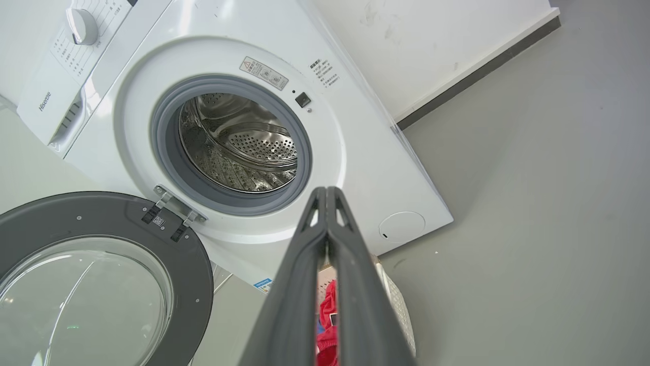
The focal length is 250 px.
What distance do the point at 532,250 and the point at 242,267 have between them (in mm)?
702

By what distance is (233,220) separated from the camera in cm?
64.7

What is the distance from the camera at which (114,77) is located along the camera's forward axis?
0.433 m

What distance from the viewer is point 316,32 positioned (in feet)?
1.251

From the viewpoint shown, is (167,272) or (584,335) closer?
(584,335)

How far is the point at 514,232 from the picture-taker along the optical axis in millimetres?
529

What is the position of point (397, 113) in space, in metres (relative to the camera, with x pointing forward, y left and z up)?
(1.065, -0.320, 0.286)

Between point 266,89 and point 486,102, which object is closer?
point 266,89

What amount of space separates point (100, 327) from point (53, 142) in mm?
394

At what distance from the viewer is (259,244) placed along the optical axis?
0.669m

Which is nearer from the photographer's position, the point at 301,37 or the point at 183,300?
the point at 301,37

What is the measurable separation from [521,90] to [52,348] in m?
1.332

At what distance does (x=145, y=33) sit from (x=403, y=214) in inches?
23.89

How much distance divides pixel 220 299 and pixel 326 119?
110.3cm

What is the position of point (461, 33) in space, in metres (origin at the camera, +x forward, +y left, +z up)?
(0.887, -0.502, 0.528)

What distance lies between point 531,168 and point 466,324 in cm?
40.3

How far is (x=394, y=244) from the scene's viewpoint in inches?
26.08

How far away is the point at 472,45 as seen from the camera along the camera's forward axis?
2.973 ft

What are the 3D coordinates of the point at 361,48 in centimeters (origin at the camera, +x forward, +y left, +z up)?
(93.1, -14.6, 49.1)

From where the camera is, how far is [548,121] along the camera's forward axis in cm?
64.9

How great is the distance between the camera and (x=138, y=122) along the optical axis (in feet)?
1.637

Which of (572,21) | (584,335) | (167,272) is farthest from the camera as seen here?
(572,21)

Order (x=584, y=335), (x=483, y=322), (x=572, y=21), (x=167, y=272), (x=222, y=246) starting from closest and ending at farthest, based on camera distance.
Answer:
1. (x=584, y=335)
2. (x=483, y=322)
3. (x=167, y=272)
4. (x=222, y=246)
5. (x=572, y=21)
